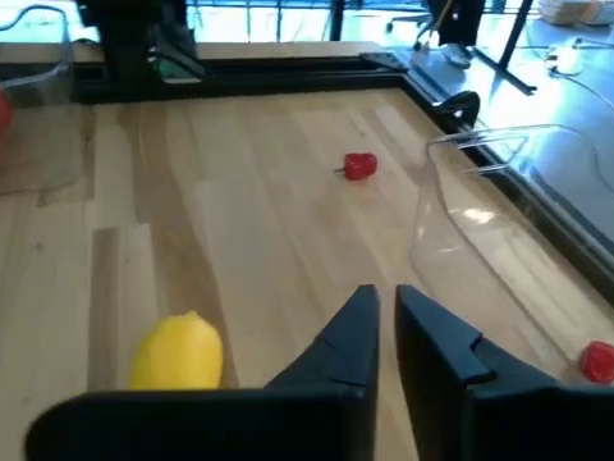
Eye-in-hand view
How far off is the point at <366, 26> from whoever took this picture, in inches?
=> 127 inches
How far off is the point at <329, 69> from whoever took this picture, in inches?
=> 24 inches
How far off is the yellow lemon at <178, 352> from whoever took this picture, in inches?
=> 10 inches
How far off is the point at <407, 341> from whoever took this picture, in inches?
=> 3 inches
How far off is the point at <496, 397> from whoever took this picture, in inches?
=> 2 inches
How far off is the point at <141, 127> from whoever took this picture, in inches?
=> 19 inches
